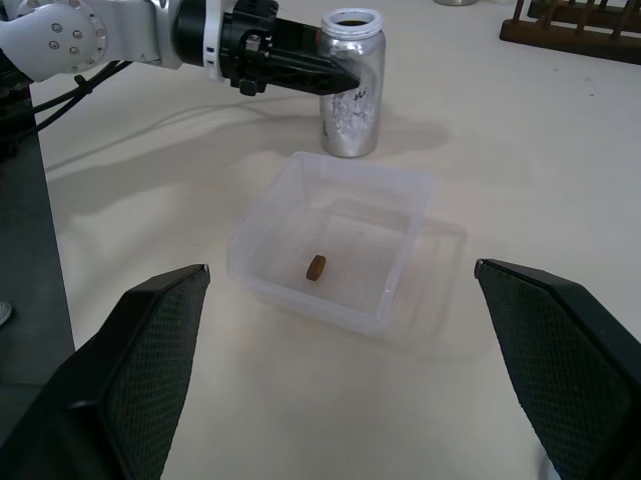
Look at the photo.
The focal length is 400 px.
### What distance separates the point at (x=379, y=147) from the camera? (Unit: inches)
14.1 in

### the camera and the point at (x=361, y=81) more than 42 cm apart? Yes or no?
no

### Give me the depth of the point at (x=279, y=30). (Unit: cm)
28.8 cm

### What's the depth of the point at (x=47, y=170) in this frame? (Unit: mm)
368 mm

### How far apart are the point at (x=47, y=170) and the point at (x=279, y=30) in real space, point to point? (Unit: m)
0.254 m

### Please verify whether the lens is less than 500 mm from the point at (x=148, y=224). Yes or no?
yes

